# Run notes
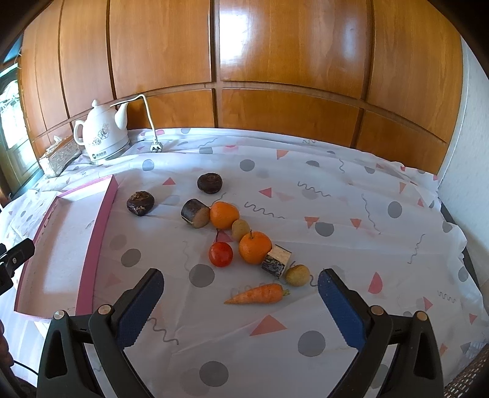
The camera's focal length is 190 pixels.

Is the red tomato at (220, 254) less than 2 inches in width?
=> Yes.
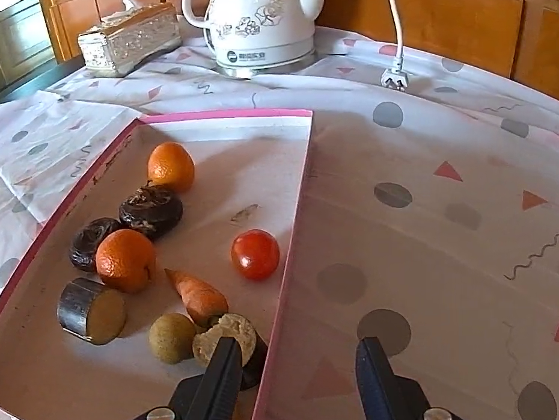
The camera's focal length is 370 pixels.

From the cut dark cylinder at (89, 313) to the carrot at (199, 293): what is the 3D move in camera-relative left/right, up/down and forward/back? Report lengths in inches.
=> 2.3 right, 0.4 up, 0.9 forward
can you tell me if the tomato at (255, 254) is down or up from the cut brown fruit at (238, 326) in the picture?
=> up
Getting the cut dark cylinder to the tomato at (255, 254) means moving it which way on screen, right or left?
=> right
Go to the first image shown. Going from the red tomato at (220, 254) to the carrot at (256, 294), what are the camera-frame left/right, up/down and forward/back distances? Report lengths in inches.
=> 1.5 right, 1.4 down, 1.2 back
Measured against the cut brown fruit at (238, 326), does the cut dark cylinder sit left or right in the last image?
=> left
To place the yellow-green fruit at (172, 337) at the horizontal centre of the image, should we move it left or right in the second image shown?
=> right
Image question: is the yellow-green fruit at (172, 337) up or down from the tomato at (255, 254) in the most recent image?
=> down
